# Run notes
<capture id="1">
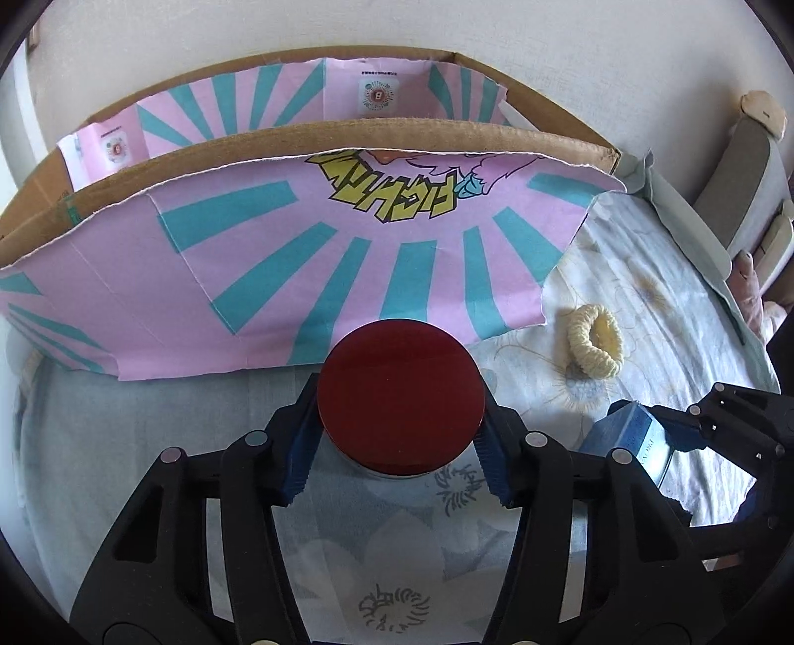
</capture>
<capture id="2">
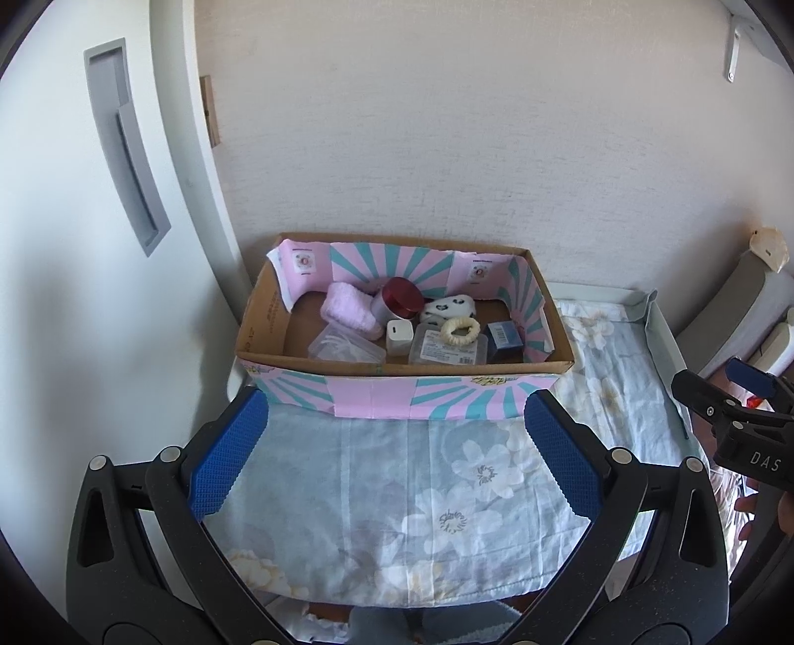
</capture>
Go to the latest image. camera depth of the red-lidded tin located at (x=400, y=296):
0.369 m
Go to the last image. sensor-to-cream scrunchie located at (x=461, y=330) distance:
0.369 m
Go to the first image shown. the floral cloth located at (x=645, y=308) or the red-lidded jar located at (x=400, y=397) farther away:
the floral cloth
